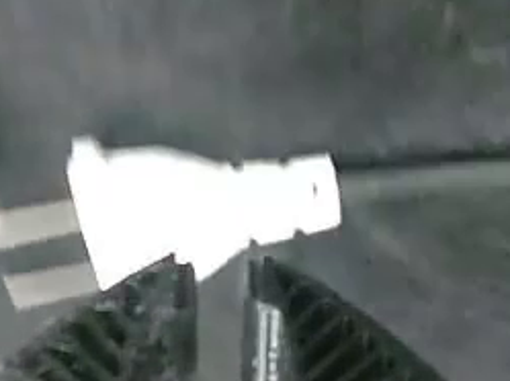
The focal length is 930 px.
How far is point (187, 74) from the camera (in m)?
0.14
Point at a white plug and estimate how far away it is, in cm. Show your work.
Pixel: (150, 203)
Opposite edges: (78, 215), (337, 188)
Apparent size = √((337 - 78)² + (215 - 188)²) = 260 px
True size ≈ 4.2 cm
Depth = focal length · true size / apparent size = 930 · 4.2 / 260 = 15.0 cm
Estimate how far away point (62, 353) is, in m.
0.11
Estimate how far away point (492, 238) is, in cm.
15.7
